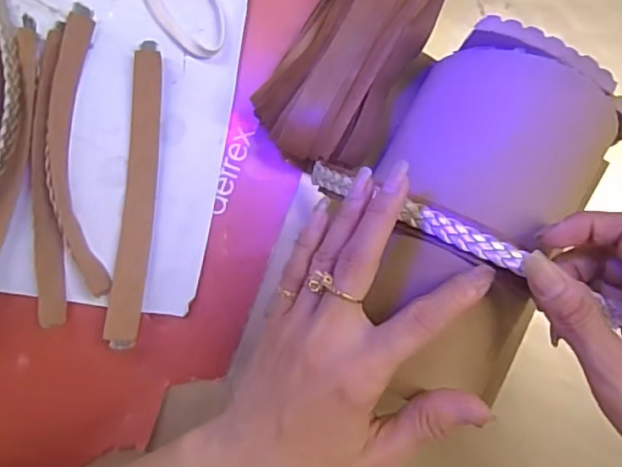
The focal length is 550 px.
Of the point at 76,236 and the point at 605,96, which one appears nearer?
the point at 605,96

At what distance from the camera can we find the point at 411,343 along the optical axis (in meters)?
0.242

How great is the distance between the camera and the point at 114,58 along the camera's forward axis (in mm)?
365

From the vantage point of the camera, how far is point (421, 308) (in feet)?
0.803

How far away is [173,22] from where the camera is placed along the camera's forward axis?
14.39 inches

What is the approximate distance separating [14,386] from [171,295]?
110 mm

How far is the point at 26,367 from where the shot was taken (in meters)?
0.370

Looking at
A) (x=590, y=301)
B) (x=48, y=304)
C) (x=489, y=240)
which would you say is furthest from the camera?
(x=48, y=304)

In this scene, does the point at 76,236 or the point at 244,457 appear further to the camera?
the point at 76,236

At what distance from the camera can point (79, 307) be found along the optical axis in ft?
1.200

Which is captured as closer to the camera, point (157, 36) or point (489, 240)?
point (489, 240)

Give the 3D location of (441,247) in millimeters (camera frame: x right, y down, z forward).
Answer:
(65, 6, 276)

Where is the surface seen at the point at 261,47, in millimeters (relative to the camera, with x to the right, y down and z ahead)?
(-34, -128, 372)

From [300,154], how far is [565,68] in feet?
0.520

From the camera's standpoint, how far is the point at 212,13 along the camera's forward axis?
0.367 meters

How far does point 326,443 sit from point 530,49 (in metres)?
0.222

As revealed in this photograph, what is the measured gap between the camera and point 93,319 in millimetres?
366

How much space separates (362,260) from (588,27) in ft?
0.944

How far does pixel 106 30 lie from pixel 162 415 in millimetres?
252

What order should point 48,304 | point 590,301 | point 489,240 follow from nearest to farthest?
point 590,301 → point 489,240 → point 48,304

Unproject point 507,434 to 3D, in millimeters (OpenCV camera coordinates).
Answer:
(137, 137, 397)

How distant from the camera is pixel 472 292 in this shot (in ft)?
0.834

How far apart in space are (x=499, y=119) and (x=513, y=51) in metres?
0.039
